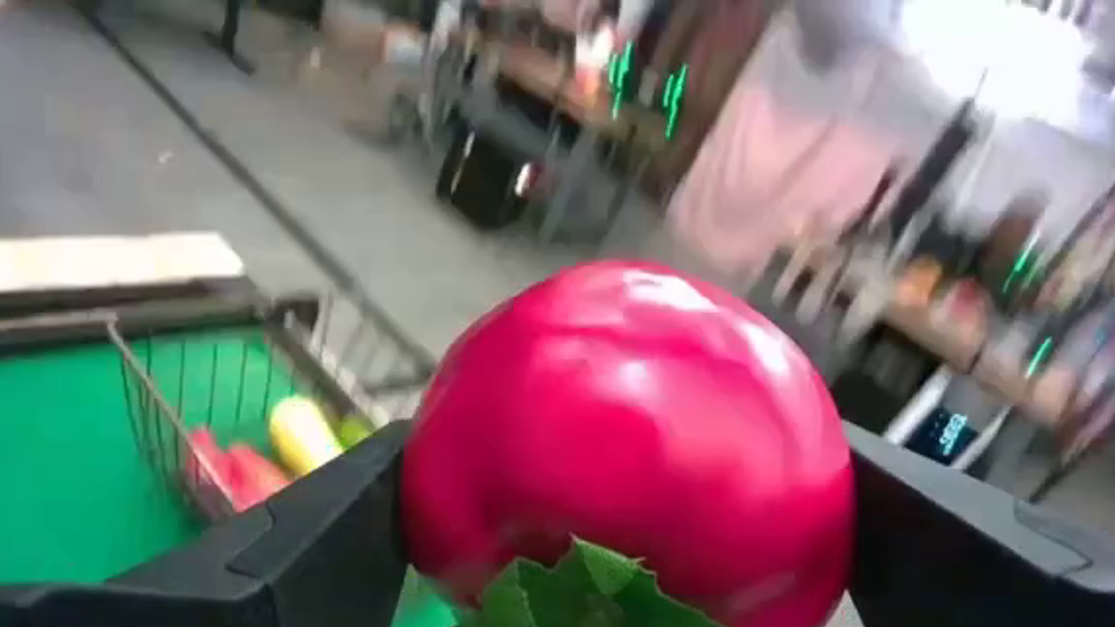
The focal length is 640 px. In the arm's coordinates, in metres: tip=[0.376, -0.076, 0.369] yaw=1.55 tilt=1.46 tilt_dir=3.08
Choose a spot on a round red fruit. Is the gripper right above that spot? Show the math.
Round red fruit: pixel (623, 459)
Going straight down, the gripper lands at: (637, 459)
Gap right in the image ≈ -0.011 m
Gap up in the image ≈ -0.025 m
Image right, in the arm's axes = (cos(yaw), sin(yaw)) = (cos(1.55), sin(1.55)) = (0.021, 1.000)
Image up, in the arm's axes = (-sin(yaw), cos(yaw)) = (-1.000, 0.021)
Move = gap right × image right + gap up × image up = -0.011 × (0.021, 1.000) + (-0.025) × (-1.000, 0.021) = (0.025, -0.012) m
Goal = tip + move = (0.376, -0.076) + (0.025, -0.012) = (0.401, -0.088) m
Distance to move = √(0.025² + (-0.012)²) = 0.028 m
Lined up (within 0.02 m)? 0.028 ≥ 0.02, so no
